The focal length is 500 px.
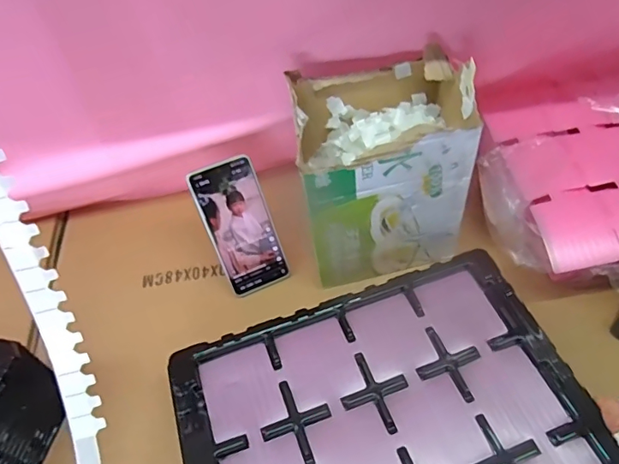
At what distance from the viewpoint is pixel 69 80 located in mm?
645

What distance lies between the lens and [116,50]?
64.9 cm

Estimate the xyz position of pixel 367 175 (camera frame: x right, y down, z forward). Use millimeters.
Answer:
(60, -57, 510)

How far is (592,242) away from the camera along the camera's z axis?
0.543m

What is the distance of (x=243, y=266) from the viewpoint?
2.122 ft

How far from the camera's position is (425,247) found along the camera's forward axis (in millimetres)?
632

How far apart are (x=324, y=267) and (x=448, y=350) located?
0.188 m

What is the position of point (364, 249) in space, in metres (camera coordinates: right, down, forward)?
(0.067, 0.022, 0.597)

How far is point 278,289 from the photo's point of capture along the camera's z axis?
661 millimetres

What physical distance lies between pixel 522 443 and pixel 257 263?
375 mm

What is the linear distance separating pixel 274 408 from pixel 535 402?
257 millimetres

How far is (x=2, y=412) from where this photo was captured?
0.496 metres

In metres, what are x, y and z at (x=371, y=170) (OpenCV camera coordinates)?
(0.064, -0.062, 0.507)

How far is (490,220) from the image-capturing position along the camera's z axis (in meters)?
0.633

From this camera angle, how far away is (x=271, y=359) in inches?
20.70

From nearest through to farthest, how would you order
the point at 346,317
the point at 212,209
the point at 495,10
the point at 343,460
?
the point at 343,460, the point at 346,317, the point at 212,209, the point at 495,10

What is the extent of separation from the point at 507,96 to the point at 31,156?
2.135 feet

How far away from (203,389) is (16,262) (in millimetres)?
207

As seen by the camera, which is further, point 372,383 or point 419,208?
point 419,208

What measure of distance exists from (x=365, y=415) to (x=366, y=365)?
0.176 feet

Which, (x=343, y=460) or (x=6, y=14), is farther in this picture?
(x=6, y=14)

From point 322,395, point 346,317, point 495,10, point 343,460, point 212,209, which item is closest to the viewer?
point 343,460

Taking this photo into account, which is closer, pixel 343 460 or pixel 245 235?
pixel 343 460
